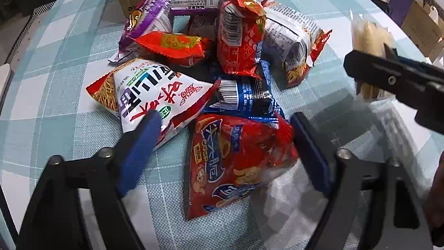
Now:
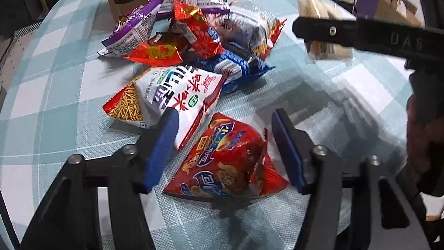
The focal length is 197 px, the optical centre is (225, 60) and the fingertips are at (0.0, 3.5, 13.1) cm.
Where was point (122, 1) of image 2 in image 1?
out of view
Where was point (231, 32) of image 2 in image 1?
[263, 45]
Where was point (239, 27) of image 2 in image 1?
[273, 40]
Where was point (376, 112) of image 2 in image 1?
[414, 146]
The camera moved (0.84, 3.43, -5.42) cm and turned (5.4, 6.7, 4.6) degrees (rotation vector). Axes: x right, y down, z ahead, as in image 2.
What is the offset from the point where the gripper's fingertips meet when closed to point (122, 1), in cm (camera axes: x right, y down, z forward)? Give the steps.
Match in image 1: out of view, so can't triangulate
Depth by eye ≈ 27.5 cm
Right of the camera ≈ -16.6 cm
Down from the camera ≈ -9.5 cm
From the fingertips = (right, down, depth) - fingertips = (-16.6, -9.5, 27.5) - (0.0, 3.5, 13.1) = (-16.6, -13.0, 14.4) cm
Between the fingers? no
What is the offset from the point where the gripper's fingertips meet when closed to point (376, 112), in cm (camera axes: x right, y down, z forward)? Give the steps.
Match in image 1: (414, 146)
Lens distortion: too large to triangulate
Depth by eye ≈ 19.5 cm
Right of the camera ≈ 19.8 cm
Down from the camera ≈ 6.8 cm
From the fingertips = (right, down, depth) - fingertips = (19.8, 6.8, 19.5) - (0.0, 3.5, 13.1) = (19.8, 3.3, 6.4) cm
Between the fingers? no
